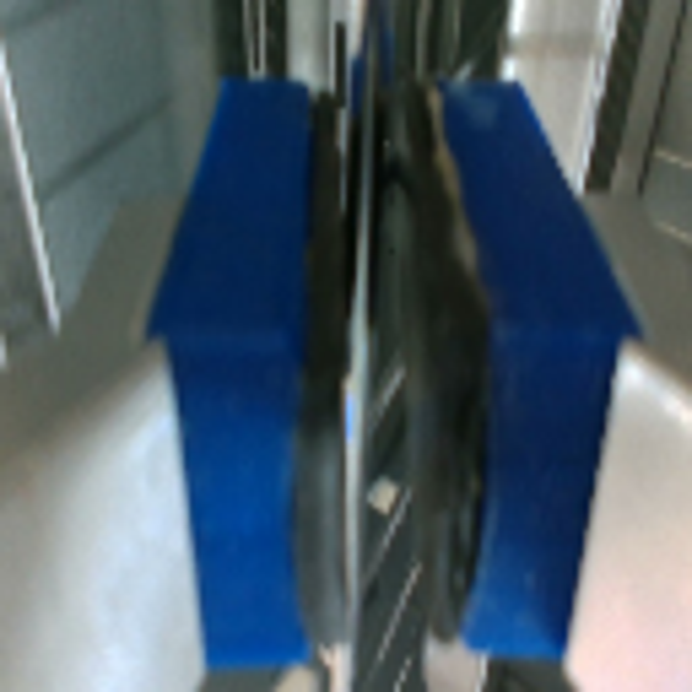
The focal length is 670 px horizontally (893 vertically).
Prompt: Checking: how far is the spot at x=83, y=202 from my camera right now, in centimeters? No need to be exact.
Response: 14 centimeters

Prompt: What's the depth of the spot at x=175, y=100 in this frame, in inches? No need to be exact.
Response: 6 inches

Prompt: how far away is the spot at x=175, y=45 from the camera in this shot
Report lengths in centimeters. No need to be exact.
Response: 16 centimeters

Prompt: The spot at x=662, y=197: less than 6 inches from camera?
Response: No

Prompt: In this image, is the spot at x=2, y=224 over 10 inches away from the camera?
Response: No

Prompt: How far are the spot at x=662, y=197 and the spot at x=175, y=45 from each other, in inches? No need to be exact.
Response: 8 inches

